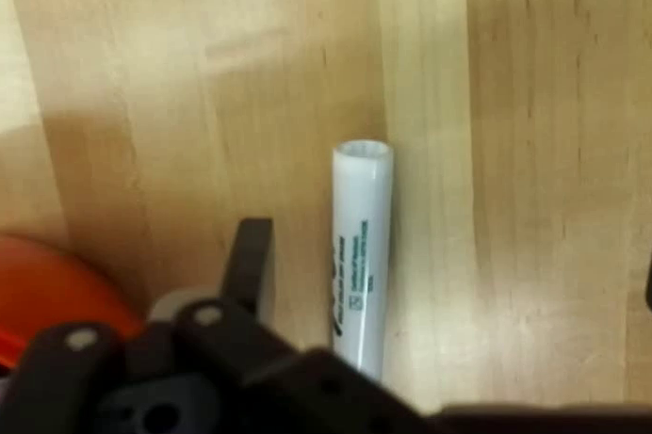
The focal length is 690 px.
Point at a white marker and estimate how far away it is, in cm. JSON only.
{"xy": [363, 158], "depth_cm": 20.4}
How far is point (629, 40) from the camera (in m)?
0.212
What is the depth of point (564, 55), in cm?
21.2
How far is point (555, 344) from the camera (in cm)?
24.5
